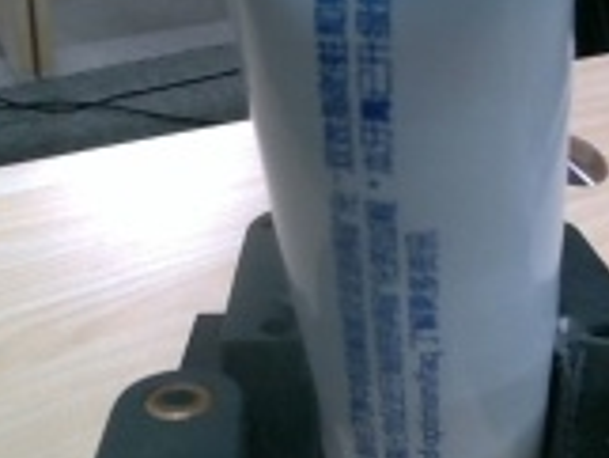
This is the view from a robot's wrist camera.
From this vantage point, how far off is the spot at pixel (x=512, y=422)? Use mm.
74
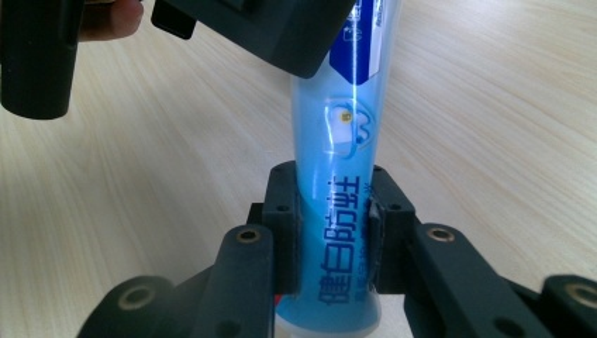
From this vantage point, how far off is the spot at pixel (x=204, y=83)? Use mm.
287
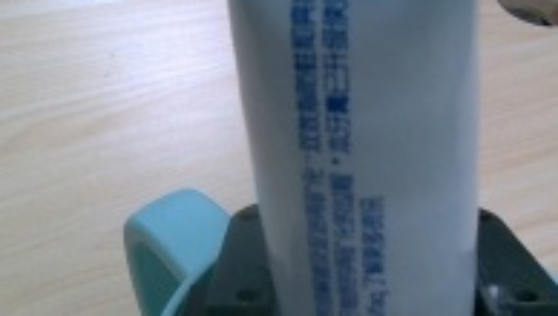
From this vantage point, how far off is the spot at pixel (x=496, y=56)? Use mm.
355
